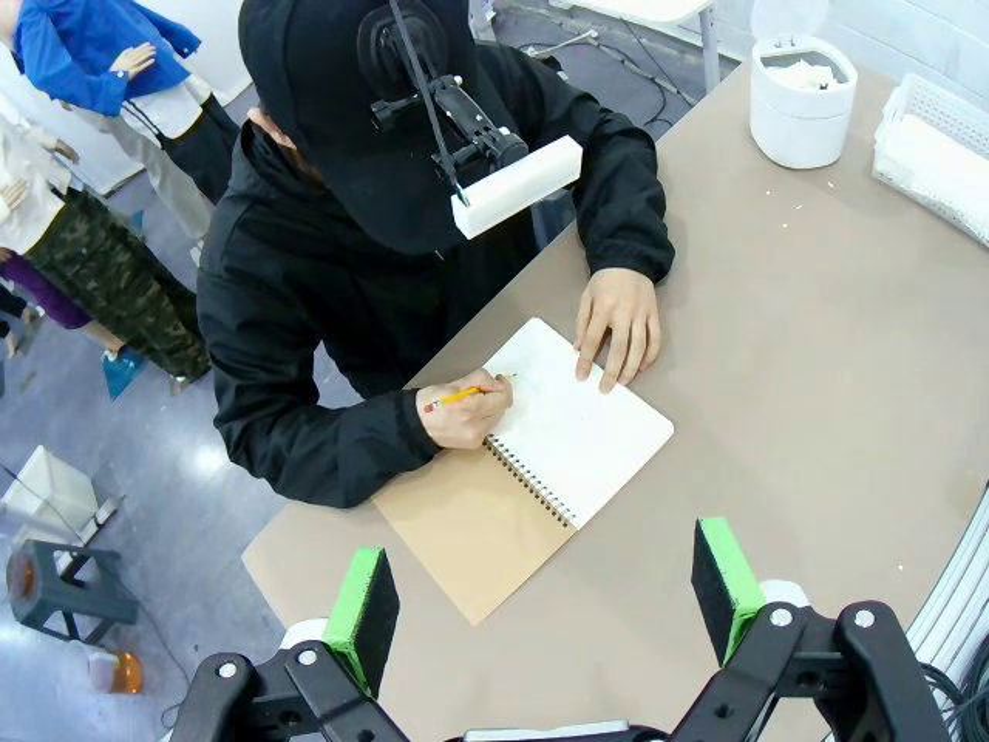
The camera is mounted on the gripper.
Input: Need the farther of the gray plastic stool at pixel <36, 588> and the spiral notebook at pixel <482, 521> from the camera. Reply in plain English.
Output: Comparing how far the gray plastic stool at pixel <36, 588> and the spiral notebook at pixel <482, 521> are from the camera, the farther is the gray plastic stool.
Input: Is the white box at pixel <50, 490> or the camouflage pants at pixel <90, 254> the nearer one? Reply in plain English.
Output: Of the white box at pixel <50, 490> and the camouflage pants at pixel <90, 254>, nearest the camera position is the camouflage pants.
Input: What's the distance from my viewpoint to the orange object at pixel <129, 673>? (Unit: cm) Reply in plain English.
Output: The distance from the camera to the orange object at pixel <129, 673> is 145.5 centimetres.
